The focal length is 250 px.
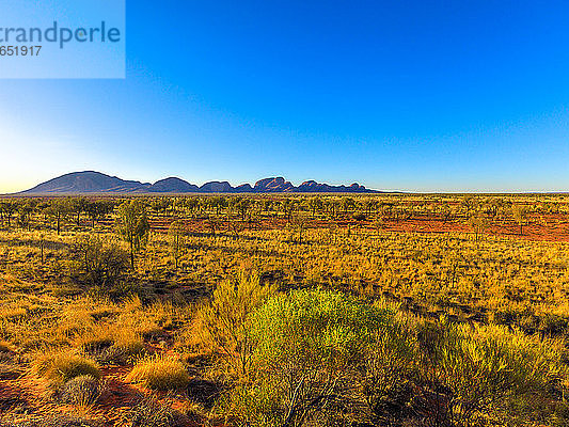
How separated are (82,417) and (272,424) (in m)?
3.39

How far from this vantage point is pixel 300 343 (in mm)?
4673

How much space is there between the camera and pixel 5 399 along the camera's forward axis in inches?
190

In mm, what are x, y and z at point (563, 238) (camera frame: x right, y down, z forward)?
(31353, 2892, 27895)

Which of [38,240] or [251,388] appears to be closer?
[251,388]

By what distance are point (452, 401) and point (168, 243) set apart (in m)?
24.2

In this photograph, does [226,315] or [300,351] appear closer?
[300,351]

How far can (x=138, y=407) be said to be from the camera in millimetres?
4811

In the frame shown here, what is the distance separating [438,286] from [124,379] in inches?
556

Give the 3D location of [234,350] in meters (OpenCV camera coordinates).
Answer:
(-1.30, 3.58, 6.46)

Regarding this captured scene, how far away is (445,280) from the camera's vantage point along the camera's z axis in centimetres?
1447

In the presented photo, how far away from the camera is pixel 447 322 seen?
895 cm

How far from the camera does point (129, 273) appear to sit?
49.6 ft

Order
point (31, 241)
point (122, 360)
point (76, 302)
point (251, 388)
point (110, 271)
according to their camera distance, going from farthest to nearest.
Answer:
point (31, 241) → point (110, 271) → point (76, 302) → point (122, 360) → point (251, 388)

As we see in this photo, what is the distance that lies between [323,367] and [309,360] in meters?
0.33

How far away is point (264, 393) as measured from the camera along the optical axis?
4052 millimetres

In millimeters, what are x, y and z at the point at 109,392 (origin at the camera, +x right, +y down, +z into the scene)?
(-3697, 3792, 5258)

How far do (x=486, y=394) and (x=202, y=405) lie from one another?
540 centimetres

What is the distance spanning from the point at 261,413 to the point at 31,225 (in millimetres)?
49654

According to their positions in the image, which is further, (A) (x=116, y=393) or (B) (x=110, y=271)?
(B) (x=110, y=271)

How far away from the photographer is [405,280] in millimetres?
14596

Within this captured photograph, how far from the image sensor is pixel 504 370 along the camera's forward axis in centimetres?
453

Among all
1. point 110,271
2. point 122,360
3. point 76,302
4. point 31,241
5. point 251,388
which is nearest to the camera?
point 251,388
